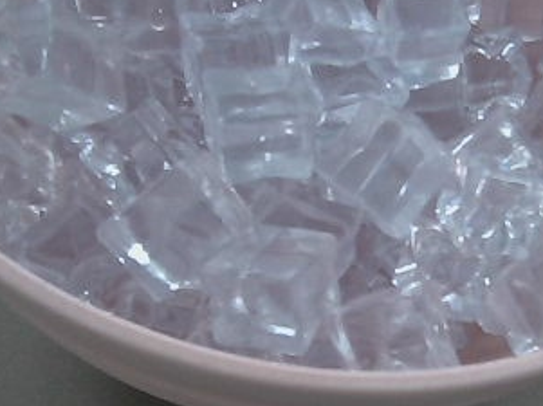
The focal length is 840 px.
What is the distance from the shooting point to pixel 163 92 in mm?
210

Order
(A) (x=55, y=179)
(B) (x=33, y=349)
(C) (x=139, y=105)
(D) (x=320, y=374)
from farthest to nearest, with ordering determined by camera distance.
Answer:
1. (B) (x=33, y=349)
2. (C) (x=139, y=105)
3. (A) (x=55, y=179)
4. (D) (x=320, y=374)

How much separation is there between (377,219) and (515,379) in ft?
0.225

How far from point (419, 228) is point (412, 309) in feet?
0.079

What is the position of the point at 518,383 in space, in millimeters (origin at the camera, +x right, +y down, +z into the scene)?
(41, 30, 136)

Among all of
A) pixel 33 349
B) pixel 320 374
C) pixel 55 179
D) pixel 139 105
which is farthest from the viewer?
pixel 33 349

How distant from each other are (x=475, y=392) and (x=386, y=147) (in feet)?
0.258

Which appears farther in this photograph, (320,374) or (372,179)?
(372,179)

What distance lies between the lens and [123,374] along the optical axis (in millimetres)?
158

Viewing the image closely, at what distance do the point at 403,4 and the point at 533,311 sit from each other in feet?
0.295

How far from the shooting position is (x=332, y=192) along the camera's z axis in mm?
199

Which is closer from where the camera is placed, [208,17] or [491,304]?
[491,304]

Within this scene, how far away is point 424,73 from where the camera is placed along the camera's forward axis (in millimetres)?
220

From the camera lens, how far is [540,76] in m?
0.226

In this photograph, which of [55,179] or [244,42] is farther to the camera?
[244,42]

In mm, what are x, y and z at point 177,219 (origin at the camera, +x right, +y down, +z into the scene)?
(-20, 4, 182)

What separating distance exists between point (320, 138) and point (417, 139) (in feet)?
0.077

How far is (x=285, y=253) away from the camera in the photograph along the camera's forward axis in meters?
0.181

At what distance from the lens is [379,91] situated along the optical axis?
214 mm

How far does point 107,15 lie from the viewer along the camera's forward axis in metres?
0.215

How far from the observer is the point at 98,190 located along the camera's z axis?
7.28 inches

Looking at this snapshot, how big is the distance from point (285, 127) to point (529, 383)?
9.2 cm

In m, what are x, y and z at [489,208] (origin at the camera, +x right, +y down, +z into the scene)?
(0.051, 0.001, 0.192)
